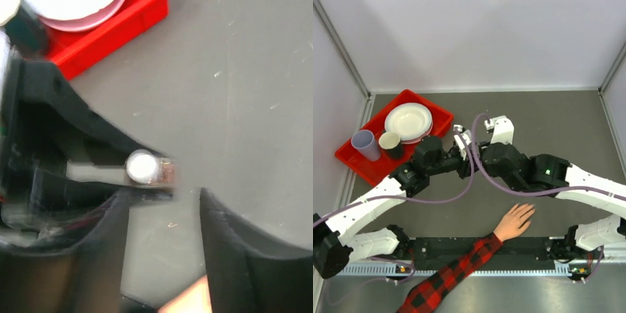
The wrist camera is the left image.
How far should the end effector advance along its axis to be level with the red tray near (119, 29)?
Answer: About 37 cm
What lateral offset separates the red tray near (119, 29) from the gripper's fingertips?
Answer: 8 cm left
